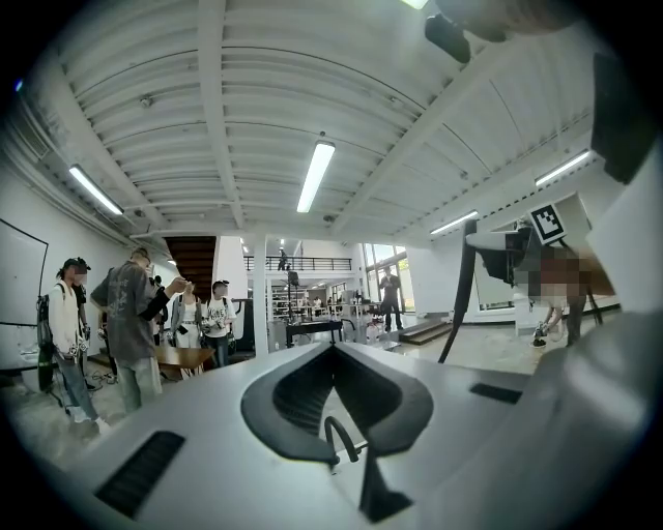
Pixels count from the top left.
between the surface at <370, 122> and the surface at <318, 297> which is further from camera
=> The surface at <318, 297> is deeper.
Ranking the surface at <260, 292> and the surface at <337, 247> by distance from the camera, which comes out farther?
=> Farther: the surface at <337, 247>
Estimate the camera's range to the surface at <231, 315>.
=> Somewhere near 1.97 m.
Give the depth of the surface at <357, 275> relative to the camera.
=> Looks like 6.00 m.
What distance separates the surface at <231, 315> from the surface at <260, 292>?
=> That's roughly 0.80 m.
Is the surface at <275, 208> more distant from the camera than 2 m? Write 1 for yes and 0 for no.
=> 1
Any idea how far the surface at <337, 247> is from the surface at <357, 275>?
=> Around 1.36 m.
